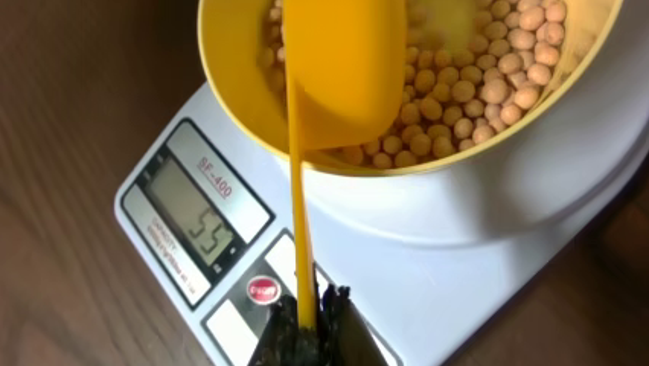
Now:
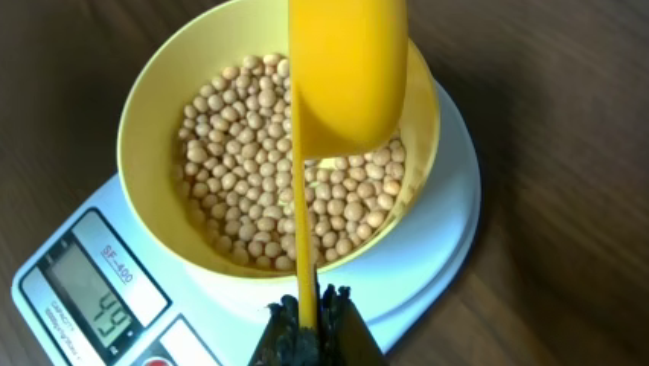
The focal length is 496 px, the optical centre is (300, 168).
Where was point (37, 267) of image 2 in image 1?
[136, 184]
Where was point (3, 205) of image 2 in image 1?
[103, 125]
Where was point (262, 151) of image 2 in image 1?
hidden
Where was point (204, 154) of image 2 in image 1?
hidden
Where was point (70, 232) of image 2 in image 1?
[165, 146]
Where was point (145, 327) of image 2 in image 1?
[248, 243]
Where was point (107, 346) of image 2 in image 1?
[210, 265]
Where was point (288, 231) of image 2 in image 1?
[408, 122]
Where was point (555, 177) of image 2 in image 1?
out of view
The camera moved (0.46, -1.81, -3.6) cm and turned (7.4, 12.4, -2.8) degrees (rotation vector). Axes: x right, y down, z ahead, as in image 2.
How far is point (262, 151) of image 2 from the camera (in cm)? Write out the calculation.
Same point in image 1: hidden, so can't triangulate
Estimated depth ≈ 21.0 cm
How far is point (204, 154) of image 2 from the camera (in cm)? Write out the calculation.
Same point in image 1: hidden, so can't triangulate
Estimated depth ≈ 20.9 cm
